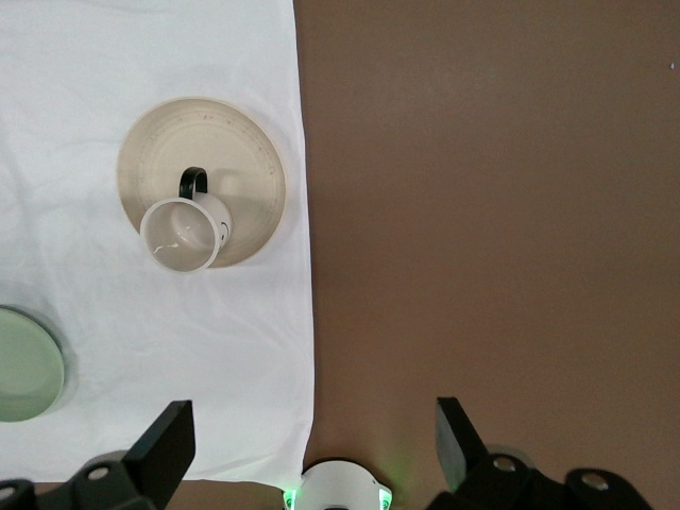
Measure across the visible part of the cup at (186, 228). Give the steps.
Physical span ≈ 10.9 cm
Edge pixels: (156, 261), (216, 198)
Span in the image = √((216 - 156)² + (261 - 198)²) = 87 px
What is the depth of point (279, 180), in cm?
55.4
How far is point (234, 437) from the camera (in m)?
0.681
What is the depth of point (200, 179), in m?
0.530
